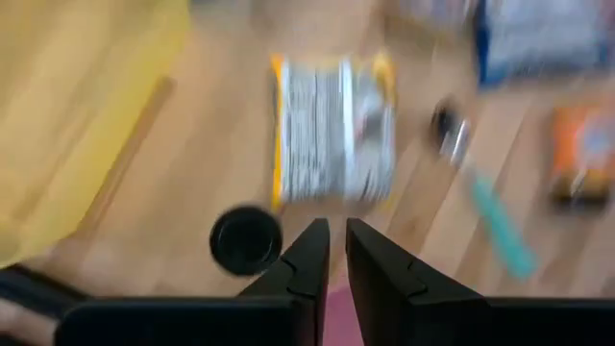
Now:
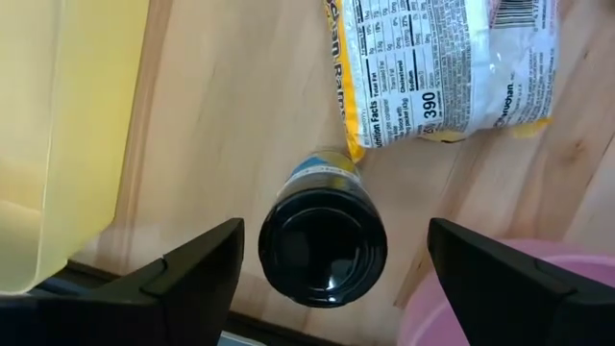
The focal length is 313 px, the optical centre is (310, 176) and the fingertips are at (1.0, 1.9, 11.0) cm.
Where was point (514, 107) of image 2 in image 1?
[371, 188]
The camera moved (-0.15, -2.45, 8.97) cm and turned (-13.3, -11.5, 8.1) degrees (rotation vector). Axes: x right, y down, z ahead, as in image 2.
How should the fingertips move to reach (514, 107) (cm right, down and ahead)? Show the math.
Match in image 1: (371, 188)
Lens distortion: small
Without the rotation = (371, 188) rotated by (13.3, 11.5, -8.1) degrees = (438, 99)
Parallax in x = 438 − 514 = -76 px
Pixels from centre = 438 − 310 = 128 px
Depth = (focal length × move right − pixels from centre × move ahead) / parallax = (313 × (-0.15) − 128 × 8.97) / (-76) = (-46.95 − 1148.16) / (-76) = -1195.11 / (-76) = 15.7 cm
Right of the camera ≈ 10.4 cm
Down from the camera ≈ -3.5 cm
From the fingertips = (right, down, depth) − fingertips = (10.4, -3.5, 15.7) − (1.0, 1.9, 11.0) = (9.4, -5.4, 4.7) cm
Between the fingers? no
